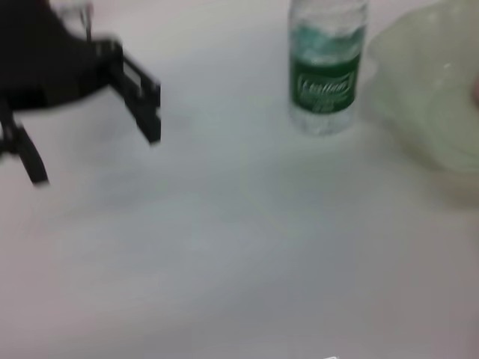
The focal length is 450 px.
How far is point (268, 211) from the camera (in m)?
0.362
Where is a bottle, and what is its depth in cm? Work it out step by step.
Position in the image: (326, 28)
Edge pixels: (290, 68), (358, 68)
Size in the image = 358 - 290 = 68 px
Actual size ≈ 5.4 cm
Distance = focal length · actual size / size in the image = 450 · 5.4 / 68 = 35.7 cm
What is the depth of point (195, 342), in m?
0.300
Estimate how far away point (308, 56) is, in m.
0.349
